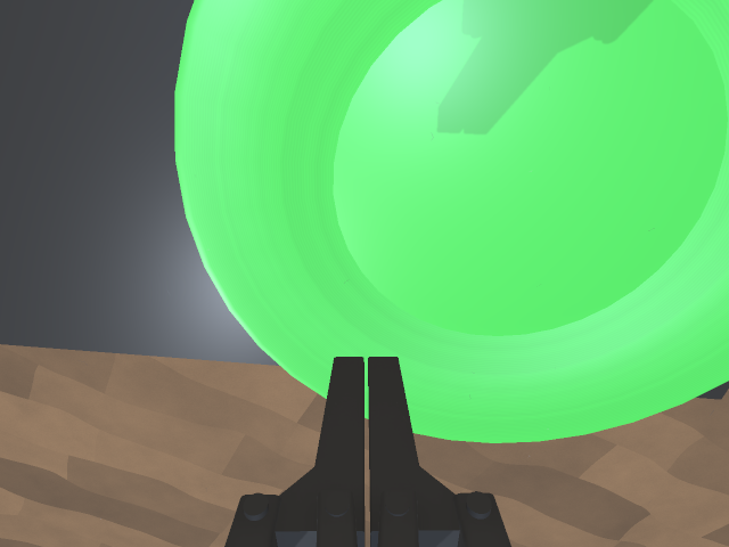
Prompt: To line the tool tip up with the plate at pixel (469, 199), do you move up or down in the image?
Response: up

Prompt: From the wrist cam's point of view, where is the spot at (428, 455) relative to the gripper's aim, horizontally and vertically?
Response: 3.9 cm to the right / 14.4 cm down

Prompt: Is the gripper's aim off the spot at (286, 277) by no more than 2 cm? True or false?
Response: false

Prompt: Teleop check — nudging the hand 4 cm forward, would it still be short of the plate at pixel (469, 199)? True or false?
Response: true

